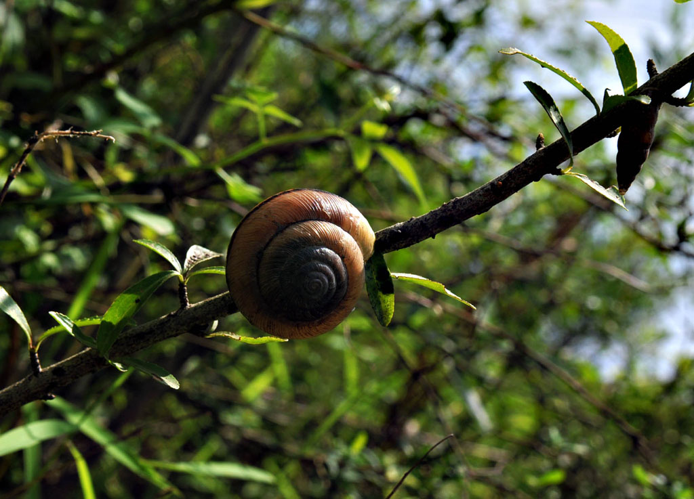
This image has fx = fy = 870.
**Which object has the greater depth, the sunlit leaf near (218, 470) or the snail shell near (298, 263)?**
The sunlit leaf

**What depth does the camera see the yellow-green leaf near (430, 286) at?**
15.4 centimeters

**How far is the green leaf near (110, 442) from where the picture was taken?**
22.5 centimeters

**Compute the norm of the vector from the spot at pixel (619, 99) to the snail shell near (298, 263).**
6.3 centimeters

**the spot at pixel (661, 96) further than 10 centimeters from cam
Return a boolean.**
True

